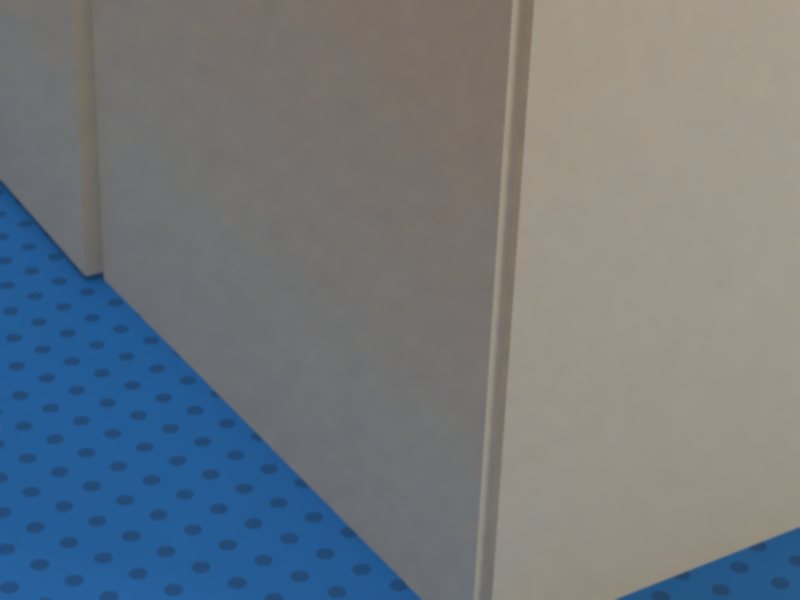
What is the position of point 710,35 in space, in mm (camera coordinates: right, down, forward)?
(101, -86, 675)

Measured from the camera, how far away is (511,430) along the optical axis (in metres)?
0.708

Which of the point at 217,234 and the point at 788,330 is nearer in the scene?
the point at 788,330

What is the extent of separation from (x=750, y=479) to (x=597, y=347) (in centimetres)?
11.7

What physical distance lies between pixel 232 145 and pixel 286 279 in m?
0.059

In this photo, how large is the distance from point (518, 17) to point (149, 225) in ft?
1.059

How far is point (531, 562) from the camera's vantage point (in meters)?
0.745

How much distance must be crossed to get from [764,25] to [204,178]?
0.264 metres

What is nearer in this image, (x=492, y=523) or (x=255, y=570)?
(x=492, y=523)

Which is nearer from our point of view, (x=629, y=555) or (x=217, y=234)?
(x=629, y=555)

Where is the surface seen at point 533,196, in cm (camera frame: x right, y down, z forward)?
(4.3, -3.3, 66.4)

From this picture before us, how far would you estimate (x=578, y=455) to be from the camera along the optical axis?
0.733 m

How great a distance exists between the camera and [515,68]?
0.640 m

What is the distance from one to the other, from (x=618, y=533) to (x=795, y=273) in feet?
0.378

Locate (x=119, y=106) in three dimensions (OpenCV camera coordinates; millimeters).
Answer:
(-123, -85, 910)

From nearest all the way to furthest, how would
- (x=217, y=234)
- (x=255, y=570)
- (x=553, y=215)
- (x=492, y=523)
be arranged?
(x=553, y=215) < (x=492, y=523) < (x=255, y=570) < (x=217, y=234)

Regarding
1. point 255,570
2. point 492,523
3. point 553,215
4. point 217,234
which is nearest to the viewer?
point 553,215

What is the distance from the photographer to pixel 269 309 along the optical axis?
829 millimetres

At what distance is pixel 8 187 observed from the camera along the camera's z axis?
1048 mm

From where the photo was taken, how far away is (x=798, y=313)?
764mm

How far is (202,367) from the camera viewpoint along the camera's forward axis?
2.961 ft

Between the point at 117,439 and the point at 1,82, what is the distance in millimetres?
240

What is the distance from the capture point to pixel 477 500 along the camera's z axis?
722mm
